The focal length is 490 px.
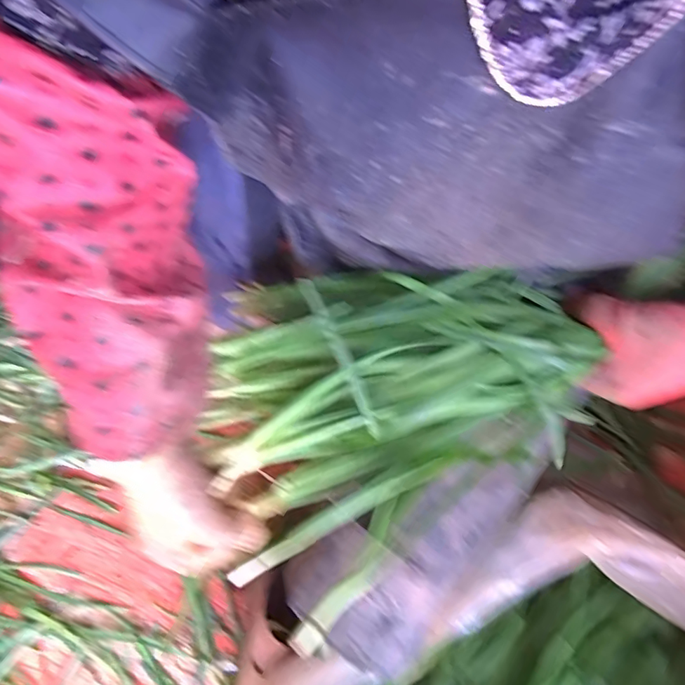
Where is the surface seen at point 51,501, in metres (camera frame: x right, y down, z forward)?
(-0.407, 0.222, 0.686)

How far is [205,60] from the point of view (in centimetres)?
23.0

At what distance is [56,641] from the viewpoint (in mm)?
639

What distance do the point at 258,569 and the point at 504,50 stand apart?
330mm

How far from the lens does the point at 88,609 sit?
65.4 centimetres

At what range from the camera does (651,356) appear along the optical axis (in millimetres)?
326

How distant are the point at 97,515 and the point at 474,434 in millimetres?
595

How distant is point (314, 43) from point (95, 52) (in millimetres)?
101

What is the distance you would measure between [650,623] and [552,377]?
349 millimetres

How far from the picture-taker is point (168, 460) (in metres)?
0.31

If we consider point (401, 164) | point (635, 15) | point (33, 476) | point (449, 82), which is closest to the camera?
point (635, 15)

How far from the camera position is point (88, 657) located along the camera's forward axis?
641 mm

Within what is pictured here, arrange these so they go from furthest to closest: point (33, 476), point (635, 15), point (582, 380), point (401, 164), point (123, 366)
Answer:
point (33, 476) → point (582, 380) → point (123, 366) → point (401, 164) → point (635, 15)

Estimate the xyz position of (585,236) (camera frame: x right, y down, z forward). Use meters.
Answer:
(0.135, -0.059, 0.273)

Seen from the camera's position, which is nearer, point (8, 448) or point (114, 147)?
point (114, 147)

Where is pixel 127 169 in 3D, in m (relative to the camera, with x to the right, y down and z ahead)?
(-0.118, -0.095, 0.270)

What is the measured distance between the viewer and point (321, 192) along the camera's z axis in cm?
27.7

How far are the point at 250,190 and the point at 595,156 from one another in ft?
0.93

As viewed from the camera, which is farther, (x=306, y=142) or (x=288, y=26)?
(x=306, y=142)

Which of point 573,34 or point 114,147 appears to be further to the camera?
point 114,147

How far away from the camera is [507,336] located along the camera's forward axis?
13.53 inches

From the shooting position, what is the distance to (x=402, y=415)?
1.106ft

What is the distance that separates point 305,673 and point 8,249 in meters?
0.39
